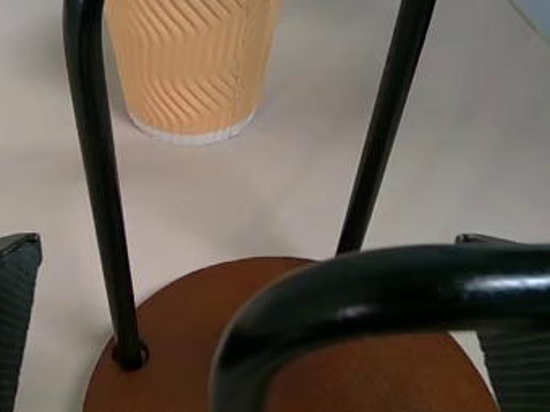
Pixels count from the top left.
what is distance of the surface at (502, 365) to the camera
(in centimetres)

It's roughly 9.8 cm from the lens.

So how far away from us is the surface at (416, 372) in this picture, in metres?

About 0.178 m.

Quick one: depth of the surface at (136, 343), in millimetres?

About 165 mm from the camera.

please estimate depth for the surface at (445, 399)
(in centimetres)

Its depth is about 17.4 cm.

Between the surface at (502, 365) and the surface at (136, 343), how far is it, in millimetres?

About 97 mm.

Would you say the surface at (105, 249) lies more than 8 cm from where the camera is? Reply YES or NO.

YES.

